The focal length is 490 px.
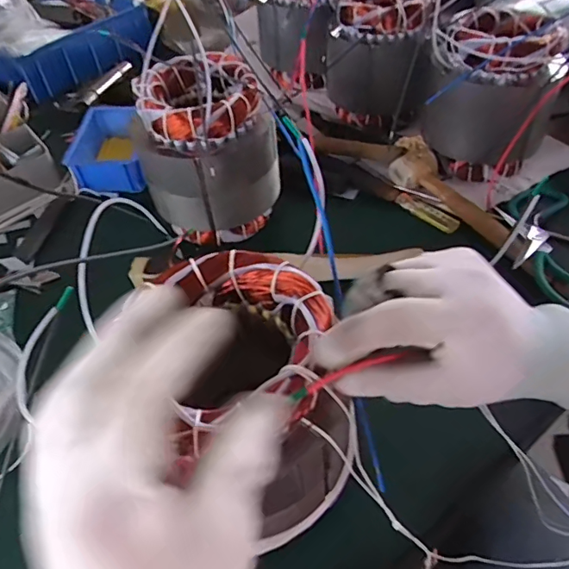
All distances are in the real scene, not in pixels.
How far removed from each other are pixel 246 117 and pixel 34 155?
327mm

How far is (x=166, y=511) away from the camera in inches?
7.00

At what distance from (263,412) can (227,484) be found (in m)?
0.030

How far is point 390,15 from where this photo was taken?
2.143 feet

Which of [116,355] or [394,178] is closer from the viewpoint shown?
[116,355]

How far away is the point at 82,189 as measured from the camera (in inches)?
26.83

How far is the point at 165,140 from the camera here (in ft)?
1.715

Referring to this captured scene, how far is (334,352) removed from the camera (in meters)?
0.245

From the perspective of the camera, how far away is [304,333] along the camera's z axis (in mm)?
281

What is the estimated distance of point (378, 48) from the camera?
672 mm

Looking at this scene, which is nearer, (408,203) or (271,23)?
(408,203)

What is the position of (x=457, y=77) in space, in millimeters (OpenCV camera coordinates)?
(213, -255, 594)

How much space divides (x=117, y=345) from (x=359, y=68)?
25.34 inches

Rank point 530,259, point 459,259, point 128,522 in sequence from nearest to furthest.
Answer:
point 128,522
point 459,259
point 530,259

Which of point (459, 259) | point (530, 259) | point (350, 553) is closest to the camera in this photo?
point (459, 259)

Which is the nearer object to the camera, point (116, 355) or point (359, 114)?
point (116, 355)

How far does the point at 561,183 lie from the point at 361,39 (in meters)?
0.333

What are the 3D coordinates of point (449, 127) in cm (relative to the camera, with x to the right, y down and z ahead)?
(22.3, -21.2, 65.3)

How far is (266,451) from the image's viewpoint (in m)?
0.197

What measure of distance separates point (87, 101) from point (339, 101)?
1.324ft

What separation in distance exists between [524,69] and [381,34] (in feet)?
0.652

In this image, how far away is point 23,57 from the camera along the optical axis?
840mm

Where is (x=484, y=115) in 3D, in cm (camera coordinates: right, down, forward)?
(25.1, -21.1, 60.5)
